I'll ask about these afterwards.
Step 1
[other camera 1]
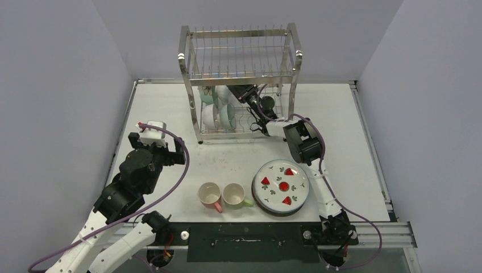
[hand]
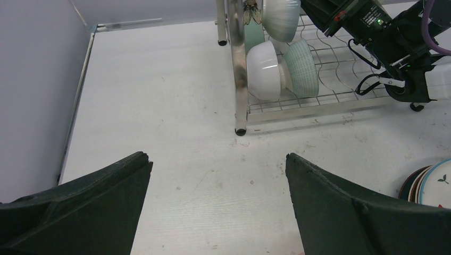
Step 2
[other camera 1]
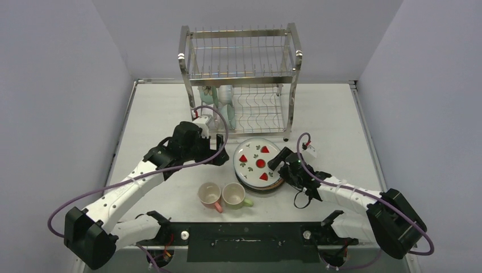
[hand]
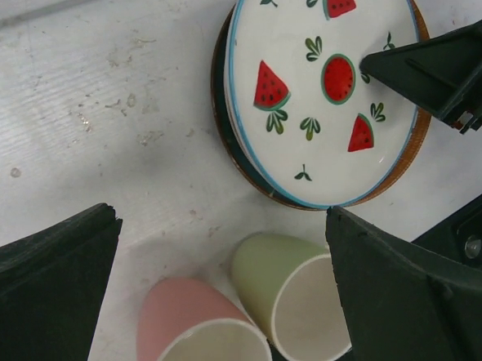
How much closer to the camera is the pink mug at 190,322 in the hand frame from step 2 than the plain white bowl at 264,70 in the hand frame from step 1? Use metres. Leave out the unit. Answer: 0.175
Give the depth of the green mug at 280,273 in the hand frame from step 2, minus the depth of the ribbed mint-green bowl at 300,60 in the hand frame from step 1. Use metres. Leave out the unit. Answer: -0.153
